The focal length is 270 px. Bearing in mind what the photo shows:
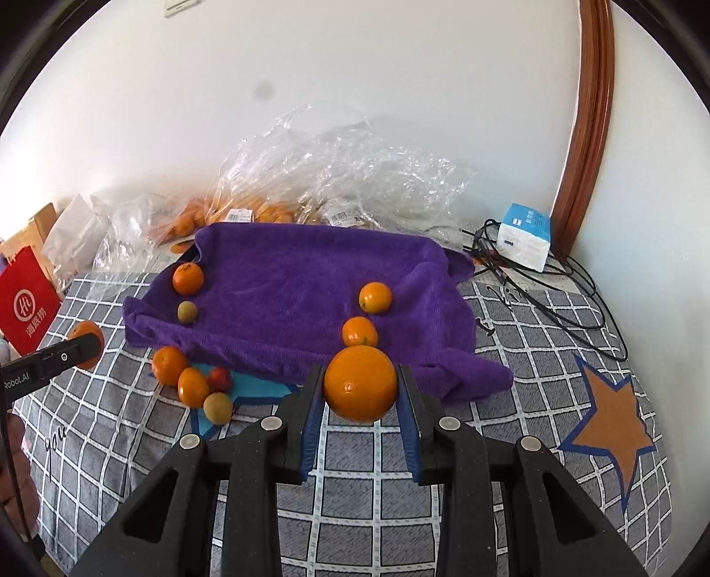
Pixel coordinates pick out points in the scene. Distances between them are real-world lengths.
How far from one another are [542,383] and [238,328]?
0.32m

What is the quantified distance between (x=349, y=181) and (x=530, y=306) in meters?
0.33

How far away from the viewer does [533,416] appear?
19.5cm

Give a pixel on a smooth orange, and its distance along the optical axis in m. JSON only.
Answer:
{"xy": [360, 383], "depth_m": 0.099}

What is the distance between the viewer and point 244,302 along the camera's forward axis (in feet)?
0.96

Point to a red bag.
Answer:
[27, 306]

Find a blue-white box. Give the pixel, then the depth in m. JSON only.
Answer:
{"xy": [524, 238], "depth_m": 0.357}

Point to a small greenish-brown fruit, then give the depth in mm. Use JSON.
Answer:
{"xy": [187, 312], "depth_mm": 255}

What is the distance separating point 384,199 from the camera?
16.28 inches

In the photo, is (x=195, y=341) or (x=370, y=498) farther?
(x=195, y=341)

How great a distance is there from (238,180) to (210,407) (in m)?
0.39

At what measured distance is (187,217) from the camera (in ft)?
1.34

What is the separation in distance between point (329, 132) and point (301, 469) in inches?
18.48

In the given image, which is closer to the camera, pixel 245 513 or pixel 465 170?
pixel 245 513

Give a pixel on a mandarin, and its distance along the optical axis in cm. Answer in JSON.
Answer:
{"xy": [187, 278], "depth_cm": 28.0}

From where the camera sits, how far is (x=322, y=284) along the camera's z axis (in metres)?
0.32

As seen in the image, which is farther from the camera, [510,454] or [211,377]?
[211,377]

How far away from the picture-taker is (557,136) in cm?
36.2

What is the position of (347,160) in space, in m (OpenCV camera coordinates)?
(-0.022, -0.230, 0.403)

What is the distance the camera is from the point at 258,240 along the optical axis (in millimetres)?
363

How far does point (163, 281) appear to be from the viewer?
27.3 cm

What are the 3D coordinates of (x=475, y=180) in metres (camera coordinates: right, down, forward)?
(0.218, -0.230, 0.449)
